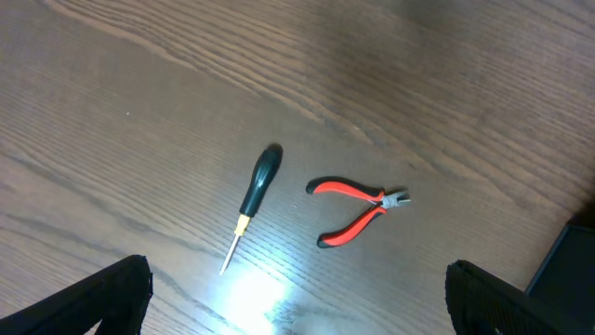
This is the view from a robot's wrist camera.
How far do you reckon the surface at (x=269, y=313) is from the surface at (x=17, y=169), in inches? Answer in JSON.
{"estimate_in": 14.0}
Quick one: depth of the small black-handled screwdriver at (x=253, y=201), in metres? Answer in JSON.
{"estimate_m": 0.329}
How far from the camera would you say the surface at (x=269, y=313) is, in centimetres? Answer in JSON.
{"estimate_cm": 34.0}
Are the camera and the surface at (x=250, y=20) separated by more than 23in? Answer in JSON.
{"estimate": false}
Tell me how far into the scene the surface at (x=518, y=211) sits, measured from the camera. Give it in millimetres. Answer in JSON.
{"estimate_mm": 317}
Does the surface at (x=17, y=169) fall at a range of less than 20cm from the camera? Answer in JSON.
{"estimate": false}
